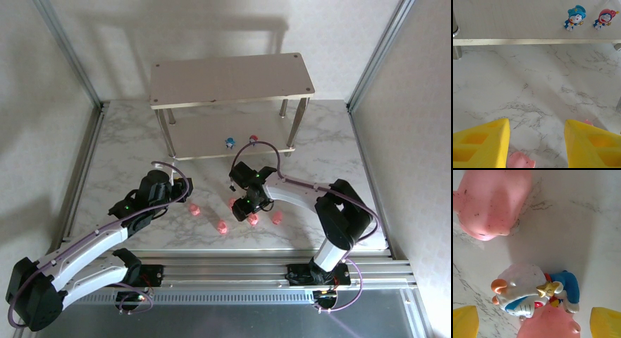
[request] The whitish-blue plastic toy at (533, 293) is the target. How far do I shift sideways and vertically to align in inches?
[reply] 0.0 left, 0.6 up
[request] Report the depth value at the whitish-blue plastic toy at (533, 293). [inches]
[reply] 3.3
